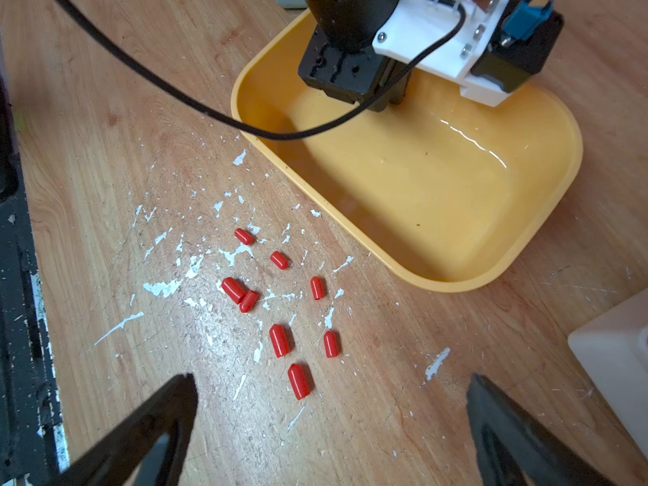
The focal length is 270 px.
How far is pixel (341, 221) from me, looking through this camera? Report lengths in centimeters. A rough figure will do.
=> approx. 19 cm
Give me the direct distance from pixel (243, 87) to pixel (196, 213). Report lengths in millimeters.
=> approx. 121 mm
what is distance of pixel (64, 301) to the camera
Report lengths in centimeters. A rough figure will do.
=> approx. 28 cm
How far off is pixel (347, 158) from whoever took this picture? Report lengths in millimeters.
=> approx. 268 mm
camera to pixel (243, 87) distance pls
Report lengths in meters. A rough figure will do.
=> approx. 0.24 m
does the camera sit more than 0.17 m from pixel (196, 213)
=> yes
